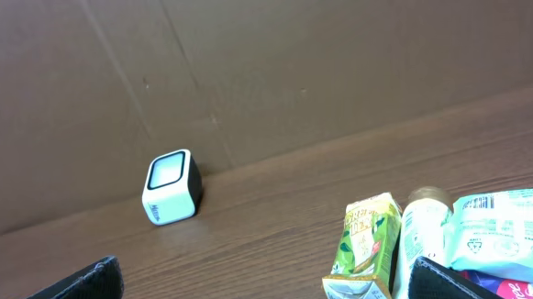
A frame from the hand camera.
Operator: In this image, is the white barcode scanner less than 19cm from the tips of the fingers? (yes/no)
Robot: No
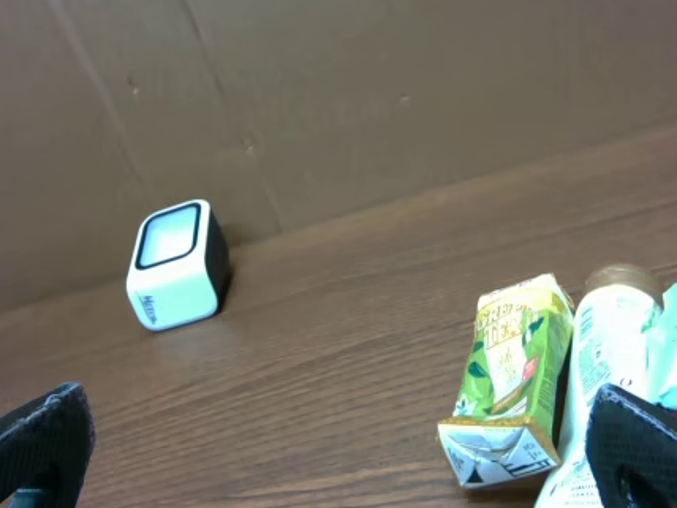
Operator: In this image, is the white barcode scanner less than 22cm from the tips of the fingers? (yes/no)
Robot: No
